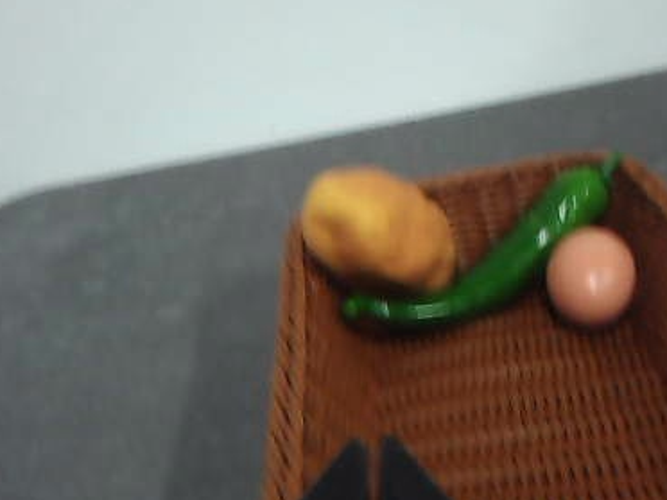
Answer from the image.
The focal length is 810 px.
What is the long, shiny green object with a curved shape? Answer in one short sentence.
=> It is a green pepper.
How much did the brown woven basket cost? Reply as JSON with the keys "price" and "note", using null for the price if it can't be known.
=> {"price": null, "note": "The photo doesn't show what the basket cost."}
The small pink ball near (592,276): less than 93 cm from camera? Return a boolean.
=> True
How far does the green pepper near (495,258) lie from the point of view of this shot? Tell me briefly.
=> The depth is 41.7 cm.
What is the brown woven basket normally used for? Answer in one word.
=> Storage
